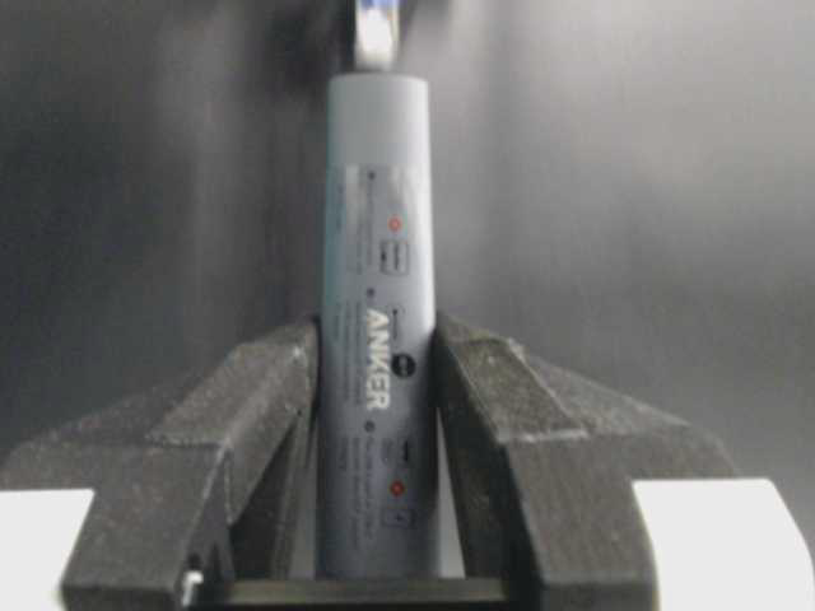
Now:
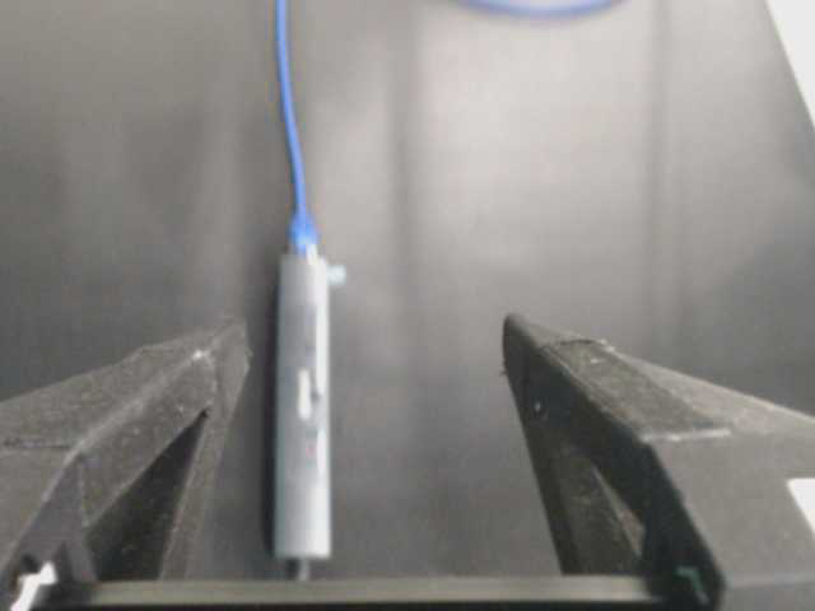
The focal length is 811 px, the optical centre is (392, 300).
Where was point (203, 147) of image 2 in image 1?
out of view
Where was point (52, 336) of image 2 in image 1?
out of view
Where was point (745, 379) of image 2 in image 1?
out of view
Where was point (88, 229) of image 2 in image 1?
out of view
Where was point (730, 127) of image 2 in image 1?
out of view
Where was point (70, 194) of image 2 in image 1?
out of view
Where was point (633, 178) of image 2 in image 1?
out of view
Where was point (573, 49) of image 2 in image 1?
out of view
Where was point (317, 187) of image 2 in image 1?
out of view
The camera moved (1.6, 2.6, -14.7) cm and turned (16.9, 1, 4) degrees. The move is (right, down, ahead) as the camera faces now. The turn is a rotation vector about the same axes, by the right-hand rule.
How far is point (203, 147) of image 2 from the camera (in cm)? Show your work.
In image 1: out of view, so can't triangulate
Estimated depth ≈ 35.9 cm
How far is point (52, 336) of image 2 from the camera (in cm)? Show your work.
In image 1: out of view, so can't triangulate
Estimated depth ≈ 32.8 cm
